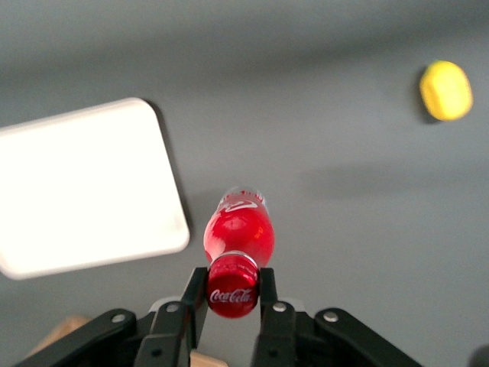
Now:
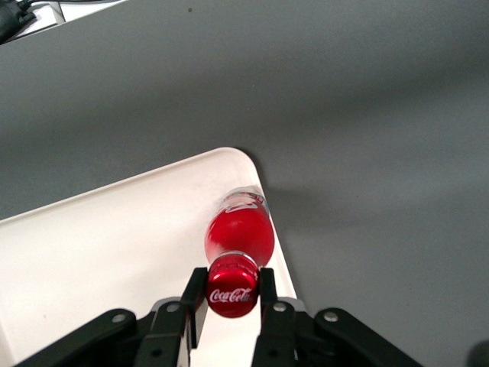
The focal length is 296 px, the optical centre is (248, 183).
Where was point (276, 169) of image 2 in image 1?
[168, 116]
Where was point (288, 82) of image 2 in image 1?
[178, 55]
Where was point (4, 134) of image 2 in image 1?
out of view
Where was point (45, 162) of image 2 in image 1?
[7, 93]
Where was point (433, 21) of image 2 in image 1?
[282, 22]
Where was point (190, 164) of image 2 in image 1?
[109, 106]
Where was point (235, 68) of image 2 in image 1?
[142, 40]
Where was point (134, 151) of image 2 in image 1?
[71, 93]
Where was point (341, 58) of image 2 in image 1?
[216, 41]
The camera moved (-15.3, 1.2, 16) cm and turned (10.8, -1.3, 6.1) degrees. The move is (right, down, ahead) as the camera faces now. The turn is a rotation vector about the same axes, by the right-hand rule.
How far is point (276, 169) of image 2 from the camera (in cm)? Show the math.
In image 1: (168, 116)
Lens distortion: small
Without the rotation = (168, 116) rotated by (-10.8, 1.3, -6.1) degrees = (173, 181)
Disparity in x = 173 - 276 = -103 px
Pixels from centre = 173 - 248 = -75 px
Depth = (focal length * move right - pixels from centre * move ahead) / disparity = (296 * (-15.3) - (-75) * 16) / (-103) = (-4528.8 - (-1200)) / (-103) = -3328.8 / (-103) = 32.3 cm
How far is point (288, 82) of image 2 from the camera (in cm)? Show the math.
In image 1: (178, 55)
Lens distortion: small
Without the rotation = (178, 55) rotated by (-10.8, 1.3, -6.1) degrees = (179, 124)
Disparity in x = 179 - 288 = -109 px
Pixels from centre = 179 - 248 = -69 px
Depth = (focal length * move right - pixels from centre * move ahead) / disparity = (296 * (-15.3) - (-69) * 16) / (-109) = (-4528.8 - (-1104)) / (-109) = -3424.8 / (-109) = 31.4 cm
